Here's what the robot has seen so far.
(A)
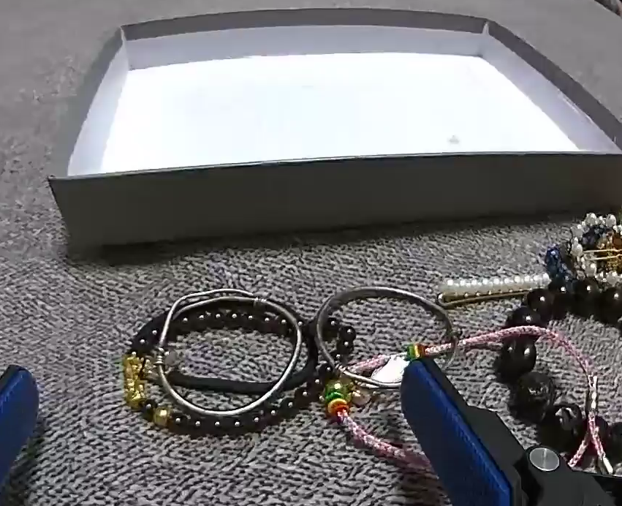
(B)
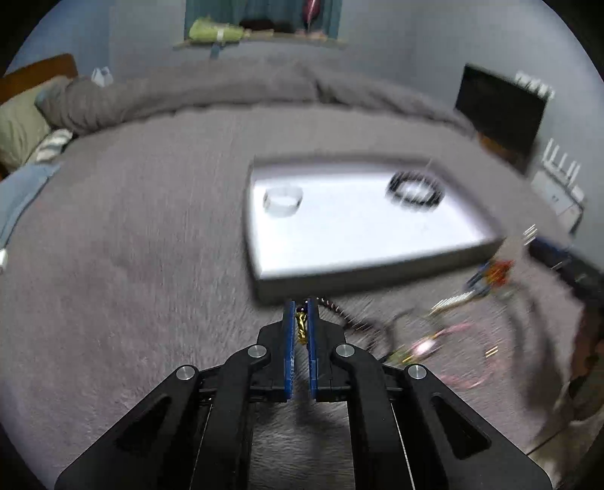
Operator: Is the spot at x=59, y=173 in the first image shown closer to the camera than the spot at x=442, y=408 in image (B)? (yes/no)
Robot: no
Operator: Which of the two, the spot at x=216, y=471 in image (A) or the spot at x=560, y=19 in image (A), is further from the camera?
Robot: the spot at x=560, y=19 in image (A)
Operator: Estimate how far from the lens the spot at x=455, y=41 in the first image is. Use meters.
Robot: 0.320 m
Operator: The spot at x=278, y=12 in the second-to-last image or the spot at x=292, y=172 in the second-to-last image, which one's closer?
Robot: the spot at x=292, y=172 in the second-to-last image
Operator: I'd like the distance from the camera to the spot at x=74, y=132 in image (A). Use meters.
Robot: 0.176 m
